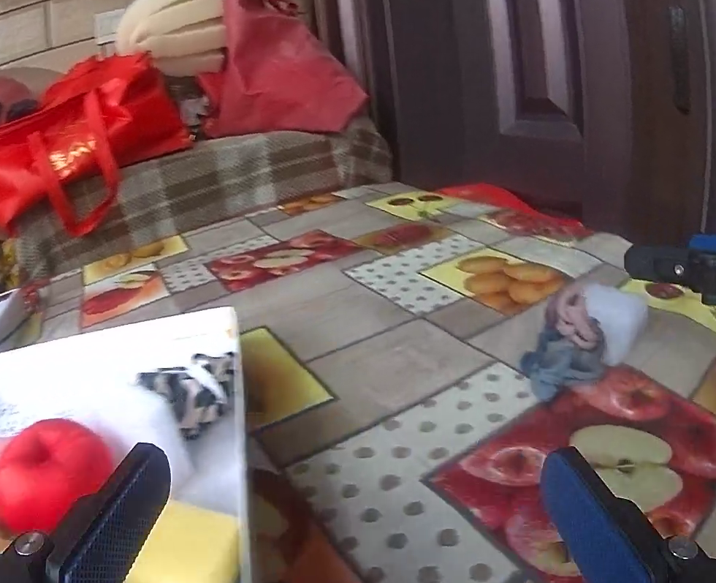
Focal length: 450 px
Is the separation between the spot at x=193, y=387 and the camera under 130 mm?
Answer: no
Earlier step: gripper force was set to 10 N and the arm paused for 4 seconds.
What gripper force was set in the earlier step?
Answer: 10 N
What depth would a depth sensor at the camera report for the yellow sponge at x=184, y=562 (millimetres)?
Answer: 131
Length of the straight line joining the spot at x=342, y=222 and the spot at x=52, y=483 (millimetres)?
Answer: 506
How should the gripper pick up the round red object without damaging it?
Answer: Close the jaws gently around its sides and lift it straight up so it doesn't get squashed or roll away.
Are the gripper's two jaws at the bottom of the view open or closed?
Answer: The jaws are open, with a wide gap between them.
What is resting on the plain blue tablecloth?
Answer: The tablecloth isn't plain blue; it has a patchwork of fruit pictures and dots, and a small bundle of cloth beside a white object rests on it, along with a white box.
